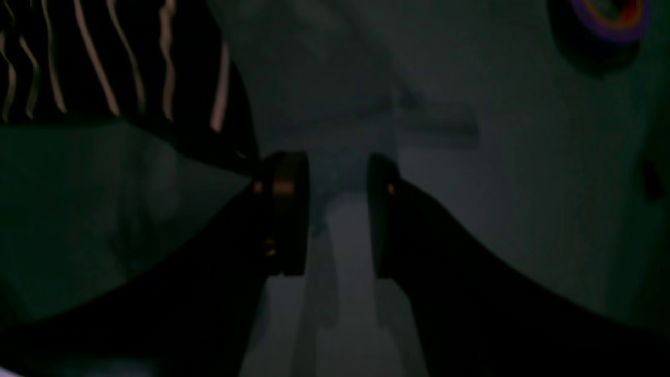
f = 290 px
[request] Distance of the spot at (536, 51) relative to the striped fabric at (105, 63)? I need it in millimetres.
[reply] 227 millimetres
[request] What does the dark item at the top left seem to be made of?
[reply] Fabric
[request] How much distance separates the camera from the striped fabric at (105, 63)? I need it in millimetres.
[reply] It's roughly 150 millimetres from the lens.
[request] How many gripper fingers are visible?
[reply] There are two gripper fingers.
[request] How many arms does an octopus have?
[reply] Eight arms
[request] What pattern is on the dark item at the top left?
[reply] Light stripes
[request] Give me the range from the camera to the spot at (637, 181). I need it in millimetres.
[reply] That's 148 millimetres.
